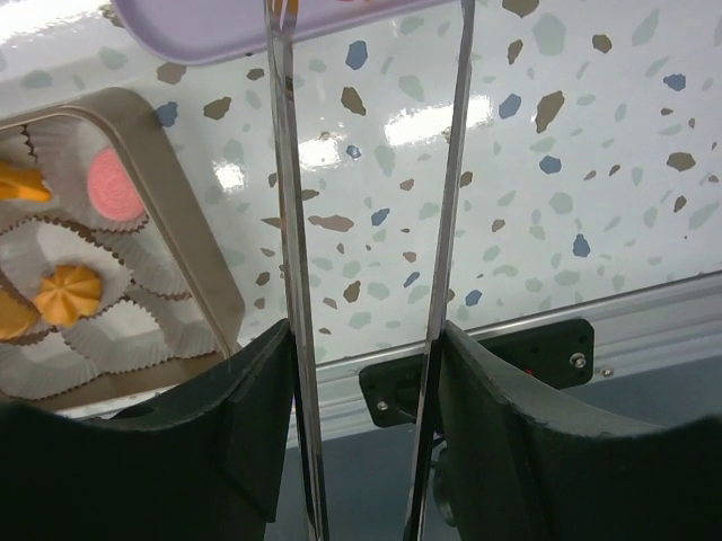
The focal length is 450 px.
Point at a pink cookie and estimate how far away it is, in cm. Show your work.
Position in the image: (114, 196)
Endpoints: (93, 159), (126, 220)
Size in the image = √((126 - 93)² + (220 - 159)²) = 69 px
Real size ≈ 4.2 cm
Distance = focal length · real size / size in the image = 450 · 4.2 / 69 = 27.4 cm
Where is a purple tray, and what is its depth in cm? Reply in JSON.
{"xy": [188, 33], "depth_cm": 24.3}
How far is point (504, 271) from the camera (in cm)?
34.2
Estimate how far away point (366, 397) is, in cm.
38.6
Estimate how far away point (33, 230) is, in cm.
29.1
